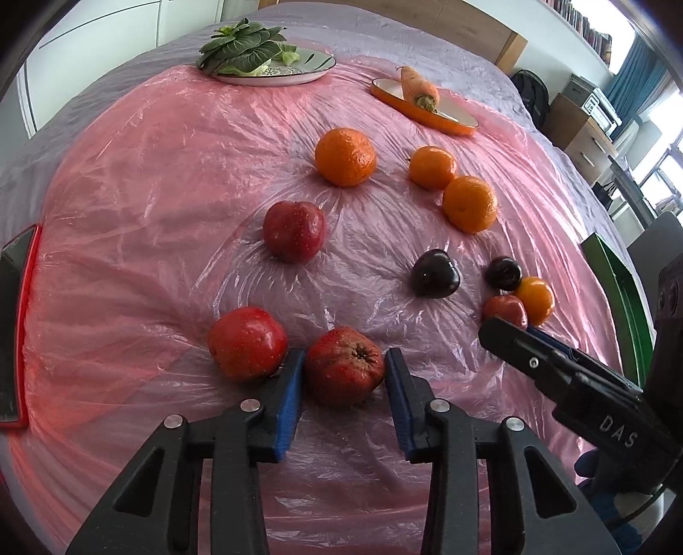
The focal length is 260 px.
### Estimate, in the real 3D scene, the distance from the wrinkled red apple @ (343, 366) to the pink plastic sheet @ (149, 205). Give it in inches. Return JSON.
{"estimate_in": 5.4}

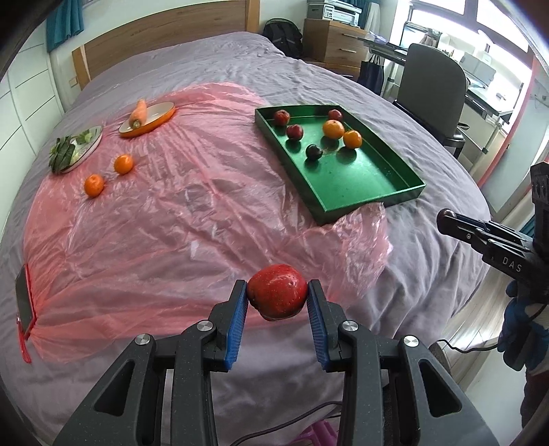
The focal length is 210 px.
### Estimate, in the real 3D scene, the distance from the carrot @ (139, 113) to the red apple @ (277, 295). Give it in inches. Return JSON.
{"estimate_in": 22.0}

